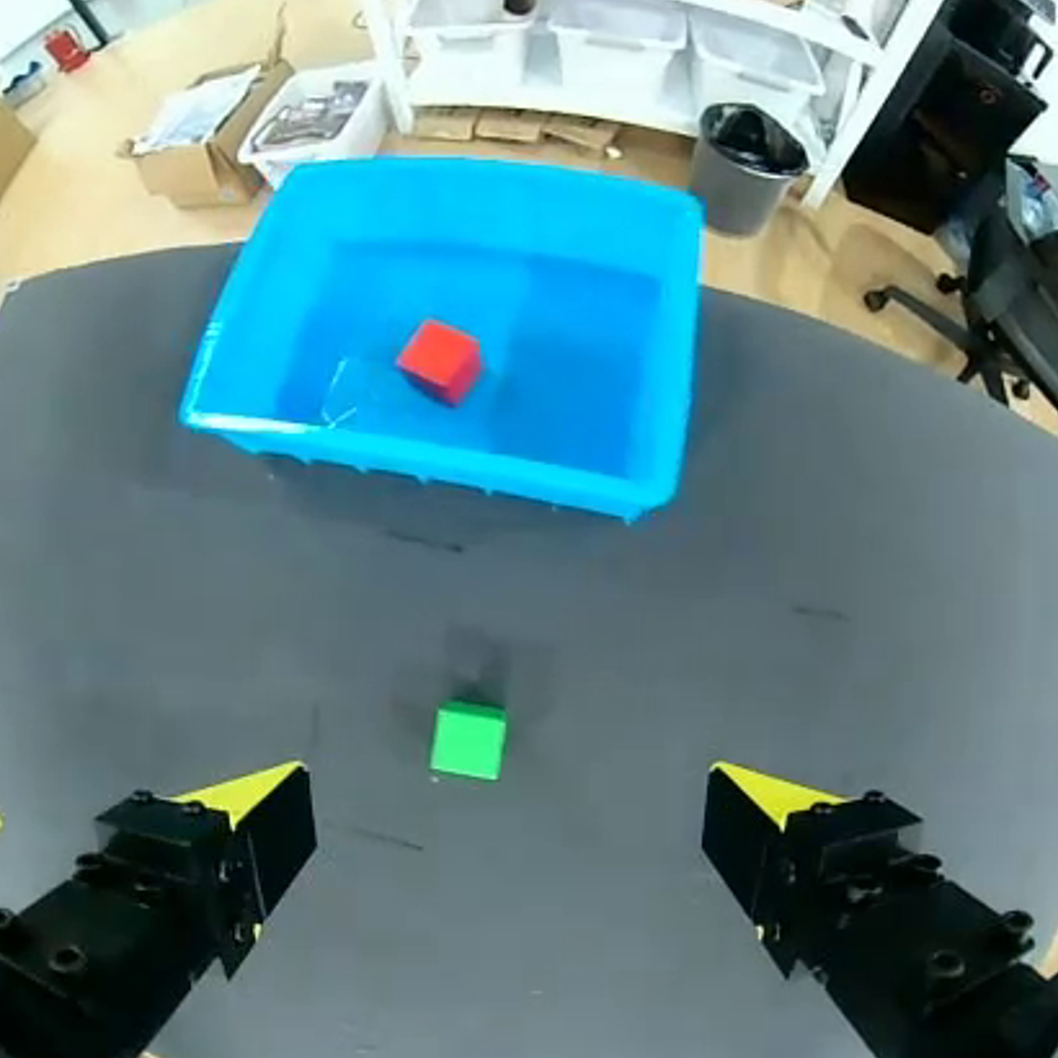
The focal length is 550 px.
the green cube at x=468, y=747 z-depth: 9.3 inches
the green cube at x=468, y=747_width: 1.2 inches
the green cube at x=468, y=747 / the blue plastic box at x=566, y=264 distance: 10.5 inches
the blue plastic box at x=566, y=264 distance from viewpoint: 11.0 inches
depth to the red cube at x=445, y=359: 9.7 inches
